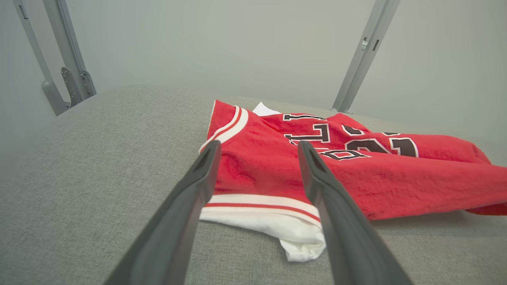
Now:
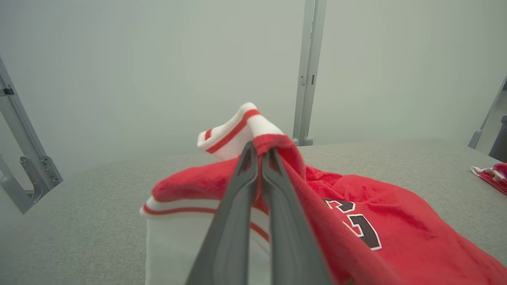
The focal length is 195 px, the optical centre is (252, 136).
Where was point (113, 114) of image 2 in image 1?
[155, 40]
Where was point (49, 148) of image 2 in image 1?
[89, 64]
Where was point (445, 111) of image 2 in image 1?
out of view
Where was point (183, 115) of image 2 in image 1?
[225, 56]
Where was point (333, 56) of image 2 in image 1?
[409, 21]
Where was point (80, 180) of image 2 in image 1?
[120, 92]
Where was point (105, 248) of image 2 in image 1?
[144, 157]
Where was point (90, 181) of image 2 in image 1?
[129, 95]
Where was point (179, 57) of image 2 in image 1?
out of view
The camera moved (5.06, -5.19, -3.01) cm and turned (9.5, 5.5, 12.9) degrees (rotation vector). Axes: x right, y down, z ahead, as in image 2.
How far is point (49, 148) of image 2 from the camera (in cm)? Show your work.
In image 1: (89, 64)
Lens distortion: too large to triangulate
Depth ≈ 68.9 cm
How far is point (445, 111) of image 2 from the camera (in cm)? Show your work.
In image 1: out of view, so can't triangulate
Depth ≈ 87.9 cm
